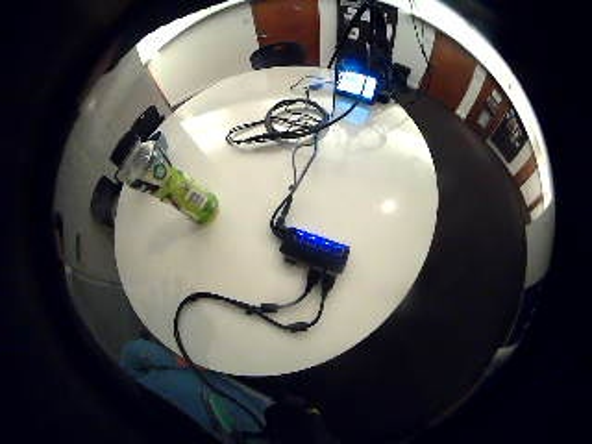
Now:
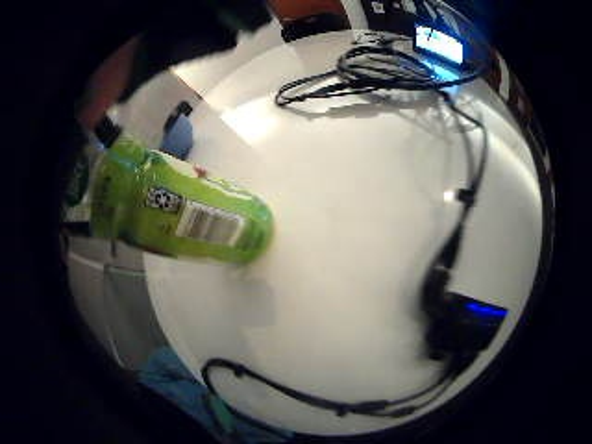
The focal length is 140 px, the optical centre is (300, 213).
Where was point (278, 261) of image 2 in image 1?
[222, 218]
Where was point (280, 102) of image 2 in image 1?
[229, 141]
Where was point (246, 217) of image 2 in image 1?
[210, 196]
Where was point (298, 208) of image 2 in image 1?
[232, 195]
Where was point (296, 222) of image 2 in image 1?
[231, 201]
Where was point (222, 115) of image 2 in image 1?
[193, 137]
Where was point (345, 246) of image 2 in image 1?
[248, 209]
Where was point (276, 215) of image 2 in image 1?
[219, 202]
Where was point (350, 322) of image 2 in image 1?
[249, 239]
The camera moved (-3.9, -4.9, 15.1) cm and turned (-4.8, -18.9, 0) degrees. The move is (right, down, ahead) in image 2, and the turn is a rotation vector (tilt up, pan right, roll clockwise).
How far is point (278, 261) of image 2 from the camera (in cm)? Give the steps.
In image 1: (222, 218)
Lens distortion: too large to triangulate
Estimated depth ~ 10.2 cm
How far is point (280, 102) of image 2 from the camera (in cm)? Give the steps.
In image 1: (229, 141)
Lens distortion: too large to triangulate
Estimated depth ~ 16.1 cm
